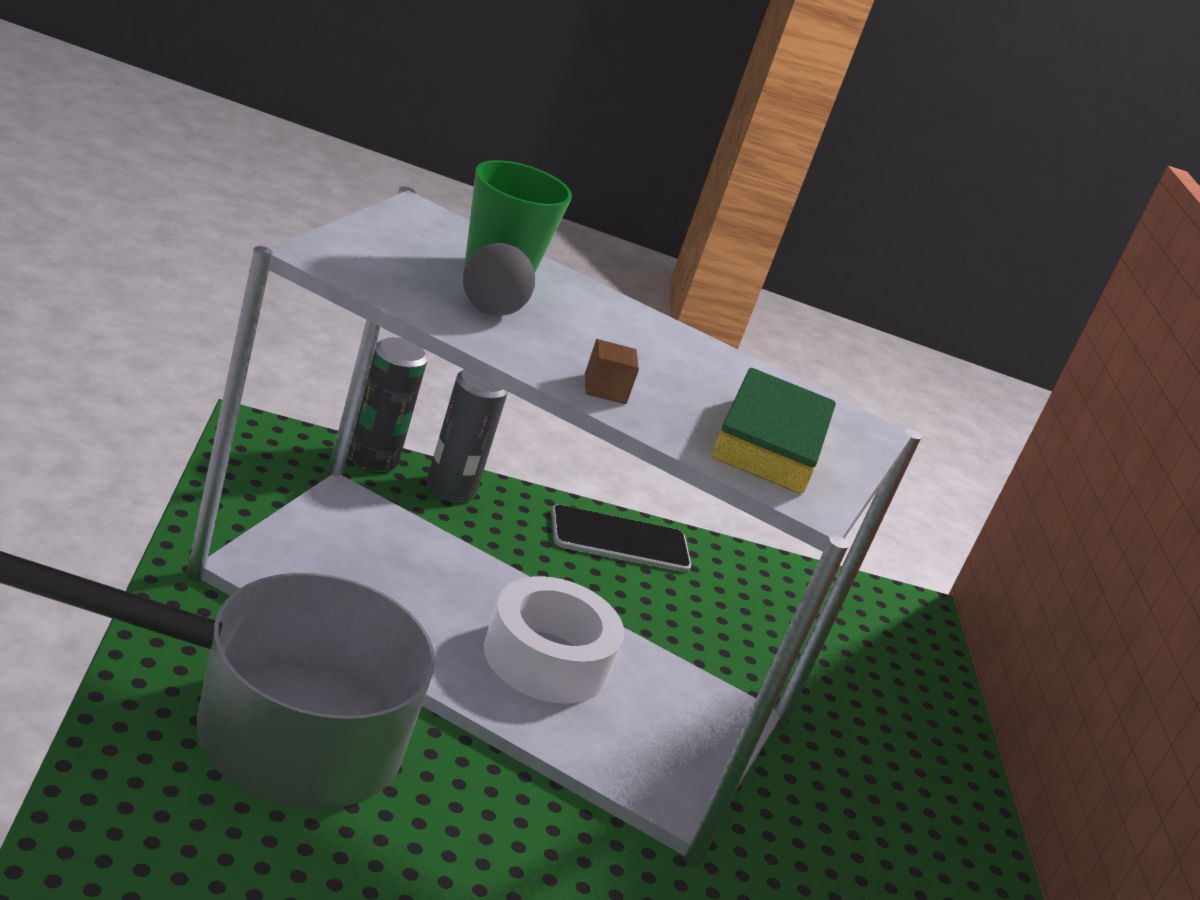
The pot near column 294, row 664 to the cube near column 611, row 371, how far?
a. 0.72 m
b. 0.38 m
b
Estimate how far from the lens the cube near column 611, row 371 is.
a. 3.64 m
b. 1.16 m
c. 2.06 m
b
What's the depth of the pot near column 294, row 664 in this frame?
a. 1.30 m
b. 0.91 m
a
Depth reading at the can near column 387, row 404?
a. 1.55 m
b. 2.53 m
a
